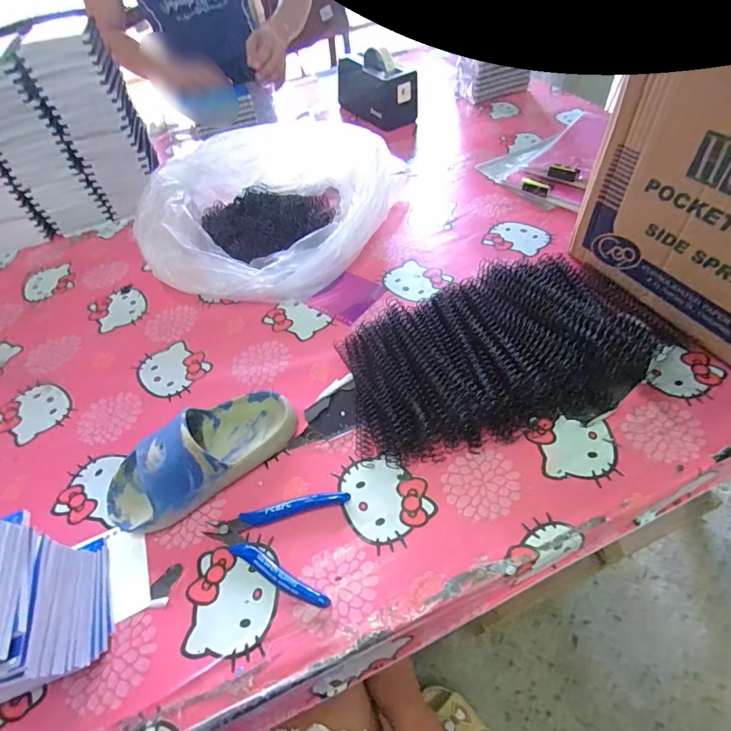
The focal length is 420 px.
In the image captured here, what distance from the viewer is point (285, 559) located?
0.345 metres

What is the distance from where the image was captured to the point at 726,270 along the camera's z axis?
381mm

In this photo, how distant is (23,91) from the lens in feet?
1.871

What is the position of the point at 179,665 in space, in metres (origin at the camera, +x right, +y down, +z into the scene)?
(-0.135, 0.218, 0.306)

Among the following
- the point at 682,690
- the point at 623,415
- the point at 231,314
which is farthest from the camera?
the point at 682,690

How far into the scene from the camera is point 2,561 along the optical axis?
26.0 cm

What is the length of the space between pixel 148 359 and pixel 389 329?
0.299 metres

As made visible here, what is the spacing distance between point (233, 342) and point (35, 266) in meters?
0.408

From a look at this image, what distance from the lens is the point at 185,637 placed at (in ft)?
1.040

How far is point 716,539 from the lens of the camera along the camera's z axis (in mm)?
1095

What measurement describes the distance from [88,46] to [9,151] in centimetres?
19.4

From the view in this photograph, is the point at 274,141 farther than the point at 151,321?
Yes

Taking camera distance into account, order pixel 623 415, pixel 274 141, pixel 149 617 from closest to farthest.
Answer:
pixel 149 617 → pixel 623 415 → pixel 274 141

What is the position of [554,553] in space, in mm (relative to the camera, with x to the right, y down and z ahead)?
(151, 150, 336)

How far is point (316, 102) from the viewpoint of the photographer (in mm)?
1012

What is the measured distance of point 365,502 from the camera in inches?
14.55

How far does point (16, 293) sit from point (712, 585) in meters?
1.568

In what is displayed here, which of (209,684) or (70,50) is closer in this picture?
(209,684)

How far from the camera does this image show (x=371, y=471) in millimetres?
387

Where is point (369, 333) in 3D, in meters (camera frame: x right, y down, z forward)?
(0.004, -0.034, 0.454)

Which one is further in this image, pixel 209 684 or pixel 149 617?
pixel 149 617

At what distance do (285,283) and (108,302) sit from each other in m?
0.265
